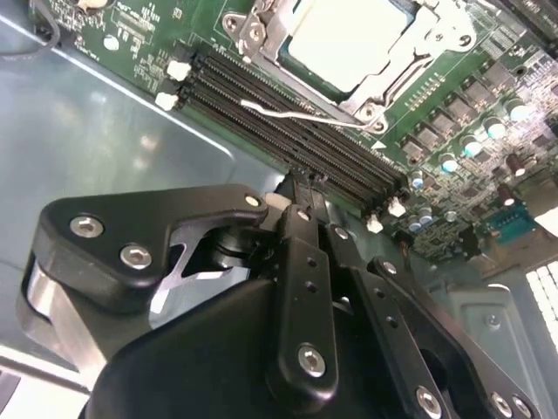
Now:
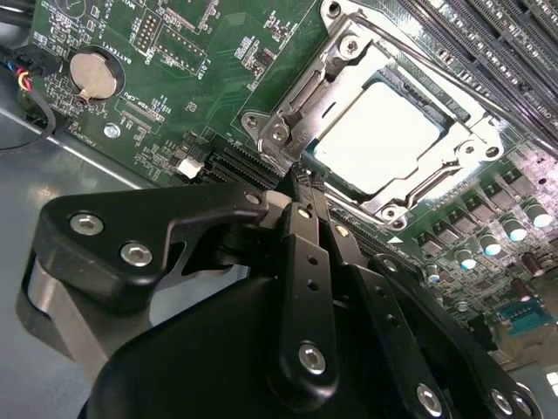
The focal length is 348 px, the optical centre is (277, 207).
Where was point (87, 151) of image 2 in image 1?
[92, 65]
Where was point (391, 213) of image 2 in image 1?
[369, 112]
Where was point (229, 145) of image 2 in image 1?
[214, 51]
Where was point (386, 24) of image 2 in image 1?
out of view
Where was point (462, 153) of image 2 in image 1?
[432, 41]
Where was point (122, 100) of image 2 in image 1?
[116, 11]
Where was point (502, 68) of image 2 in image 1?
out of view
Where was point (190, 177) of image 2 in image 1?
[179, 80]
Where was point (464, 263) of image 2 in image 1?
[445, 164]
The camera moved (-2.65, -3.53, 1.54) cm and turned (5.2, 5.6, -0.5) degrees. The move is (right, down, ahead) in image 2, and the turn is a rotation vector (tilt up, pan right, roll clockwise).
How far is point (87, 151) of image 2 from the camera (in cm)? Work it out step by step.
Match in image 1: (92, 65)
Lens distortion: small
Corrected for the turn = (92, 65) rotated by (-5.2, -5.6, 0.5) degrees = (54, 92)
Disparity in y = 92 - 151 = -59 px
Pixels from centre = 92 - 207 = -115 px
Depth = (focal length × move down - pixels from centre × move ahead) / disparity = (348 × (-3.53) - (-115) × 1.54) / (-59) = (-1228.44 - (-177.1)) / (-59) = -1051.34 / (-59) = 17.8 cm
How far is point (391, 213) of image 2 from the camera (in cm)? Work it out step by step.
Match in image 1: (369, 112)
Lens distortion: small
Corrected for the turn = (369, 112) rotated by (-5.2, -5.6, 0.5) degrees = (333, 147)
Disparity in y = 147 - 213 = -66 px
Pixels from centre = 147 - 207 = -60 px
Depth = (focal length × move down - pixels from centre × move ahead) / disparity = (348 × (-3.53) - (-60) × 1.54) / (-66) = (-1228.44 - (-92.4)) / (-66) = -1136.04 / (-66) = 17.2 cm
